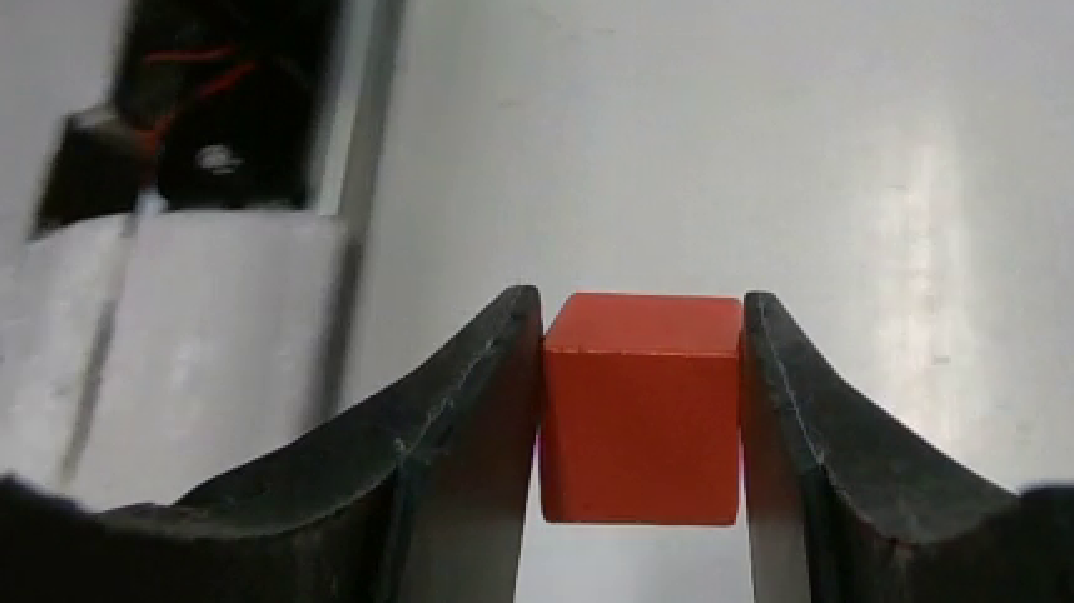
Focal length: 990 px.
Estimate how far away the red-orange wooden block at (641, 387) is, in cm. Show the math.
Real size ≈ 3.4 cm
Opposite edges: (638, 521), (644, 296)
Size in the image = √((644 − 638)² + (521 − 296)²) = 225 px
Depth = focal length × real size / size in the image = 990 × 3.4 / 225 = 15.0 cm
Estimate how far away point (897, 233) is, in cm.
34.8
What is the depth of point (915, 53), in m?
0.374
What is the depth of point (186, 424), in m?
0.365
